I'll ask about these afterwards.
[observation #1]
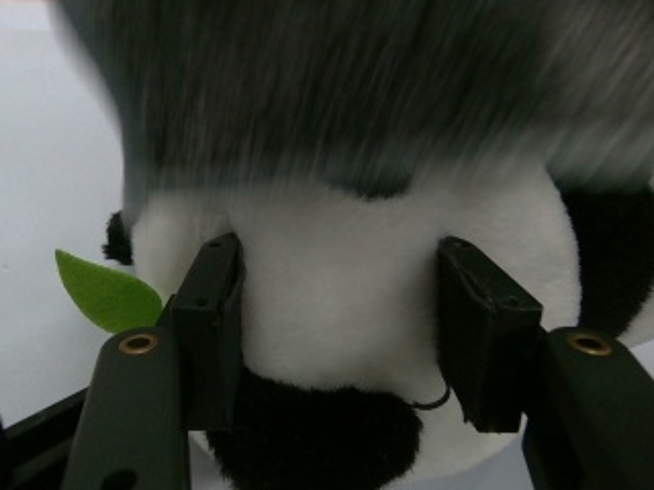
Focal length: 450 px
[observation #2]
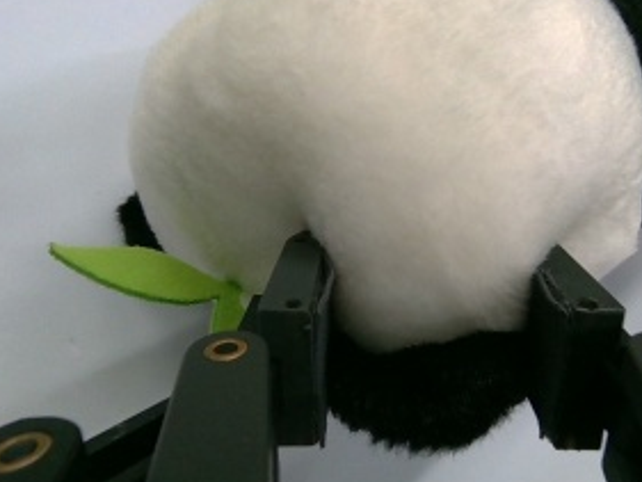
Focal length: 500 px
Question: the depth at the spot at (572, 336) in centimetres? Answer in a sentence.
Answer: Along the camera's viewing axis, the spot at (572, 336) is 6.8 centimeters out.

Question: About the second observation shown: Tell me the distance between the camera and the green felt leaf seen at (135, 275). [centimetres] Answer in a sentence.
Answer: The range from the camera to the green felt leaf seen at (135, 275) is 11.1 centimeters.

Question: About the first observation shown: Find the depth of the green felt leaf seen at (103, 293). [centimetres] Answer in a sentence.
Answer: The camera depth at the green felt leaf seen at (103, 293) is 12.0 centimeters.

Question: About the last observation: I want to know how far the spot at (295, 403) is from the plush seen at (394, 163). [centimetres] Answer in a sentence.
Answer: As the crow flies, the spot at (295, 403) to the plush seen at (394, 163) is 4.1 centimeters.

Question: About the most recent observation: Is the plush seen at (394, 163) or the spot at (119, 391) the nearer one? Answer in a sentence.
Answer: Depth-wise, of the plush seen at (394, 163) and the spot at (119, 391), the nearer is the plush seen at (394, 163).

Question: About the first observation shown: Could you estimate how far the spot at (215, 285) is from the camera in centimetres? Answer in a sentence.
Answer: The spot at (215, 285) sits 7.5 centimeters from the camera.

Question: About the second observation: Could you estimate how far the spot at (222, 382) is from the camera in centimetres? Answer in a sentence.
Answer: The distance between the lens and the spot at (222, 382) is 6.4 centimeters.

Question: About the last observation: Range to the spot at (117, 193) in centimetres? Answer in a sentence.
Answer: Measured from the camera, the spot at (117, 193) is 16.8 centimeters away.

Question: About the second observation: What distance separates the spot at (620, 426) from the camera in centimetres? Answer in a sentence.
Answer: The camera depth at the spot at (620, 426) is 6.6 centimeters.

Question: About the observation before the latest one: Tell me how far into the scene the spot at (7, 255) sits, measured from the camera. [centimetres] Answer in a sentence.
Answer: The range from the camera to the spot at (7, 255) is 16.1 centimeters.

